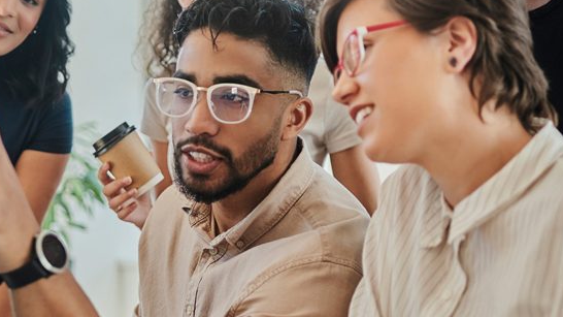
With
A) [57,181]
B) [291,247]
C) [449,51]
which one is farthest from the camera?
[57,181]

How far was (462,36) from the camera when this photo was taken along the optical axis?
1.18 m

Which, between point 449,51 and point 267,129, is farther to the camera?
point 267,129

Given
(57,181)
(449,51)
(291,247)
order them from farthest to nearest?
(57,181)
(291,247)
(449,51)

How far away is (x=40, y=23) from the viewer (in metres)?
2.25

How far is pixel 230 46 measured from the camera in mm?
1626

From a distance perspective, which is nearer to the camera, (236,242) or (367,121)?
(367,121)

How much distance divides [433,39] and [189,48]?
1.82ft

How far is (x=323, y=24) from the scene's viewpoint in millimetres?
1337

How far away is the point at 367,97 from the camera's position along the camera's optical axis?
1.20 meters

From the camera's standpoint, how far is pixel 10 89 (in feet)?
7.32

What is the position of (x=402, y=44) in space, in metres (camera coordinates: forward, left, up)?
(1.20, -0.13, 0.13)

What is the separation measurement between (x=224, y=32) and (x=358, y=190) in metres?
0.91

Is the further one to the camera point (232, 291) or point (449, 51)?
point (232, 291)

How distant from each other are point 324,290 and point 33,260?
42 centimetres

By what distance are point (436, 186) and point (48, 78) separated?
1206 millimetres

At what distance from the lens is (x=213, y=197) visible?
1589 millimetres

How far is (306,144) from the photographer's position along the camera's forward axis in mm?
2420

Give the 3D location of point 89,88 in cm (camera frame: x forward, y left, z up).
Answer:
(553, 97, 36)

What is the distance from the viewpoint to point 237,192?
1612 mm

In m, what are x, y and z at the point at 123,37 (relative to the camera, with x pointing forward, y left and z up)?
(5.71, 0.83, 0.63)

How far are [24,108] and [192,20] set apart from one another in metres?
0.69

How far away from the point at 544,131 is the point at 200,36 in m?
0.67
